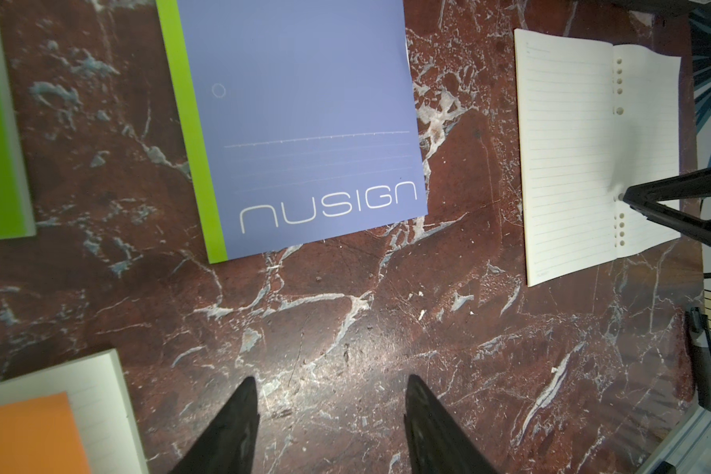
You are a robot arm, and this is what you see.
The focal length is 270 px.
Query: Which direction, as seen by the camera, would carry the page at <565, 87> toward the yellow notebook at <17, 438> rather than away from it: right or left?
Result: left
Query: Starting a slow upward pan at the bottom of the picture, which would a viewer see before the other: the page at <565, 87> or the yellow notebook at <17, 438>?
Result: the yellow notebook
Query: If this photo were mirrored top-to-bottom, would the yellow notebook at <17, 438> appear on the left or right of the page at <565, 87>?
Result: left
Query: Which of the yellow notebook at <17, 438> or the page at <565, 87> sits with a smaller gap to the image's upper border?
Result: the page
